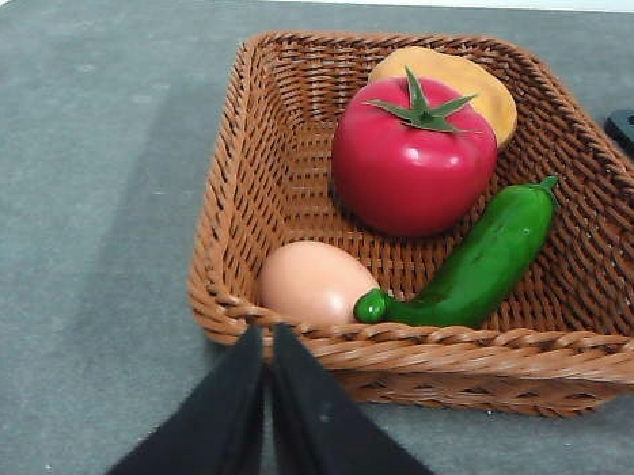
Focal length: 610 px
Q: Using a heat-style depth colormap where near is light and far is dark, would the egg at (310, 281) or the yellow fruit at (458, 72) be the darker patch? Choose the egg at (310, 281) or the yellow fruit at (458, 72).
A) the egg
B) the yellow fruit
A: B
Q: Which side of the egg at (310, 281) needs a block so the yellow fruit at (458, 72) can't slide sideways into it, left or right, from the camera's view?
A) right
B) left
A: A
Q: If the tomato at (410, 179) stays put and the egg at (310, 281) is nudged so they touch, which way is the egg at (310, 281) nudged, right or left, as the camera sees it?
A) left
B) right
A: B
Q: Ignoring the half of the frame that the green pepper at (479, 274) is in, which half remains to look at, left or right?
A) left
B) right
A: A
